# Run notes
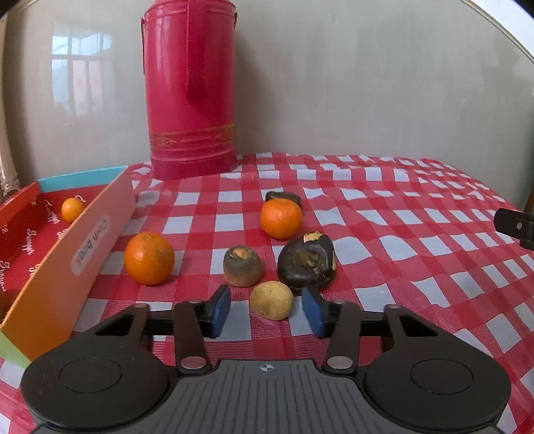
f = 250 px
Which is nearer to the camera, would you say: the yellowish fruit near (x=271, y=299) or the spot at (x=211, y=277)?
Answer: yellowish fruit near (x=271, y=299)
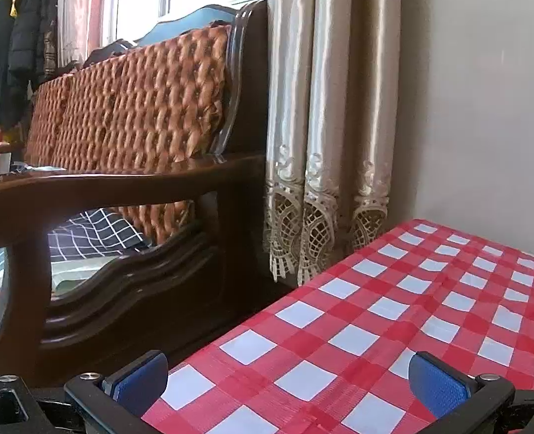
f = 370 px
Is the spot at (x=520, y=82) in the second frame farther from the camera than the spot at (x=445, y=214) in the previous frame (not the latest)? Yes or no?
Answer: yes
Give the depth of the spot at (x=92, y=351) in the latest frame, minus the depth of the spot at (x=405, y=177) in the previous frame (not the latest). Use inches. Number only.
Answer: 5.6
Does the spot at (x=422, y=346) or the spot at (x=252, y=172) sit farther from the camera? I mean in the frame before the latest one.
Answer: spot at (x=252, y=172)
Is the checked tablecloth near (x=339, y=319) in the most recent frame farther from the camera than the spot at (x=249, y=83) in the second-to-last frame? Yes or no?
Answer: no
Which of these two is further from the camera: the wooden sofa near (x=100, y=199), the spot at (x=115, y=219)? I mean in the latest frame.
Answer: spot at (x=115, y=219)
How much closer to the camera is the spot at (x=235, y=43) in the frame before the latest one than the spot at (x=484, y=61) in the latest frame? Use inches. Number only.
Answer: 4.5
